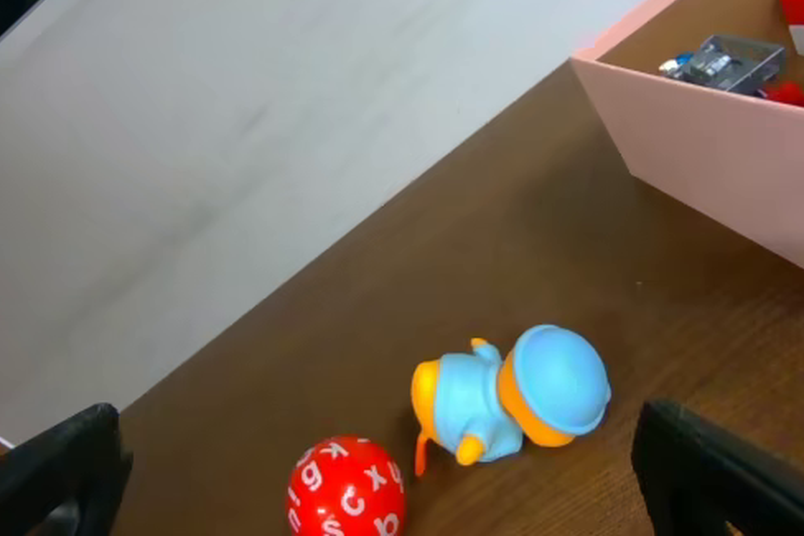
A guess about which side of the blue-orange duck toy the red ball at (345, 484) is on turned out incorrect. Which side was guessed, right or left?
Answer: right
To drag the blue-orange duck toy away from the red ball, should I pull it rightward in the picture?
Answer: yes
